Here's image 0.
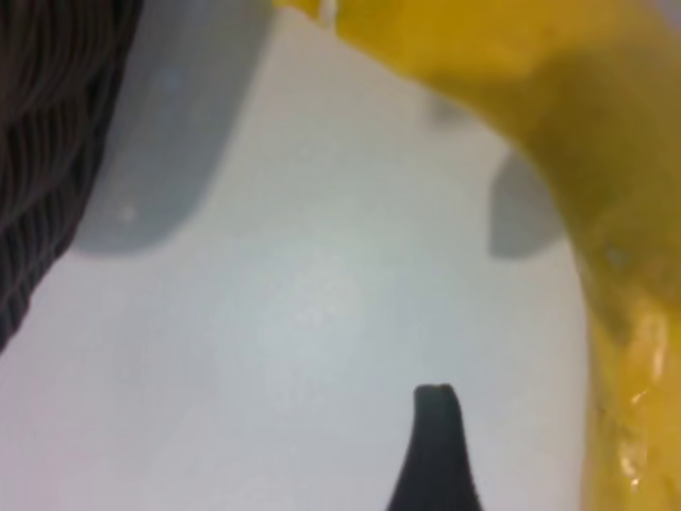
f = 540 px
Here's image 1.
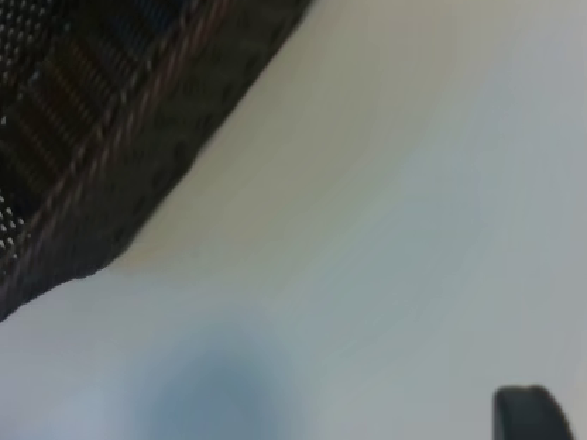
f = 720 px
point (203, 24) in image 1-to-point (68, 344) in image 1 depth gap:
16 cm.
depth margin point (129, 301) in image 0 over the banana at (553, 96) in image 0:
3 cm.
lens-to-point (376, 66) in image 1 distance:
38 cm.
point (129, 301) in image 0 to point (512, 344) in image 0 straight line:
11 cm.
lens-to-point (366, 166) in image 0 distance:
15 cm.
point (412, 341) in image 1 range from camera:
34 cm.
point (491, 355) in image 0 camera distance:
15 cm.
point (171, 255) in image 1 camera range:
44 cm.
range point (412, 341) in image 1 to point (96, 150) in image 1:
17 cm.
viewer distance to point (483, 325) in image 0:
15 cm.
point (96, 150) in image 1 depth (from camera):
34 cm.
